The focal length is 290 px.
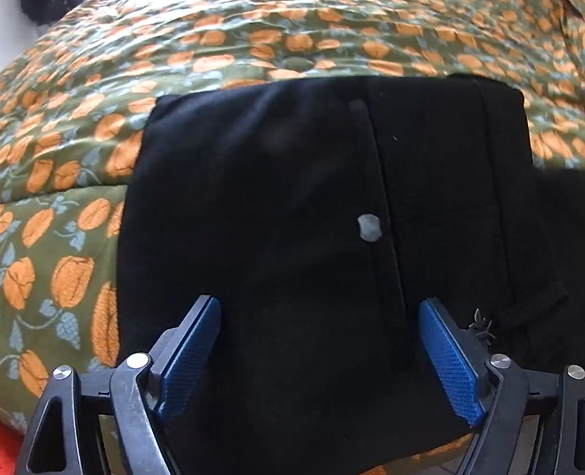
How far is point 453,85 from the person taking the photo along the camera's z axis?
13.0cm

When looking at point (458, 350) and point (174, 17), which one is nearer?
point (458, 350)

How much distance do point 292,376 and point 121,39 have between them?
0.54 m

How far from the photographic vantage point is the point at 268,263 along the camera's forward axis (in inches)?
5.07

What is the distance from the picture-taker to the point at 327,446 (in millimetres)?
103

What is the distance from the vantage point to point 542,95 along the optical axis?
0.32 metres

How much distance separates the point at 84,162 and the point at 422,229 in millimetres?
260

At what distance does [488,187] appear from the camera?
0.12 m

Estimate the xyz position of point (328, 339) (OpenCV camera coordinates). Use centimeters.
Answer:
(1.4, 4.3, 11.7)

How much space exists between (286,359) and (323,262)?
0.04 metres

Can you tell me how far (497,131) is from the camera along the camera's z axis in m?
0.12

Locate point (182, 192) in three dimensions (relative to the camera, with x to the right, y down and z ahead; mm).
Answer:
(-57, -23, 142)

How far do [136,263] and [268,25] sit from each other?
0.36 meters

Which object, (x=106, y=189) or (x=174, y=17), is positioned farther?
(x=174, y=17)

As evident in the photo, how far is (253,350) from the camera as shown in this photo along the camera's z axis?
4.66 inches

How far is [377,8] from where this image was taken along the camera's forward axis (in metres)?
0.41

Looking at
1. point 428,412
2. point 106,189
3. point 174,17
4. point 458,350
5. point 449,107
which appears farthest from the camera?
point 174,17

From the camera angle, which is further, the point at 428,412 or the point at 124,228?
the point at 124,228

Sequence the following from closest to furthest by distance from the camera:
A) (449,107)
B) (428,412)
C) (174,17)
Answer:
(428,412), (449,107), (174,17)

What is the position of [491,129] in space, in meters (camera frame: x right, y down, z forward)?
(0.107, -0.058, 0.124)

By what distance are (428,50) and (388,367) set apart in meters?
0.43

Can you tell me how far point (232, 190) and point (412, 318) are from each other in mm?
102

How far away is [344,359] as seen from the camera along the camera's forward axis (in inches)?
4.50
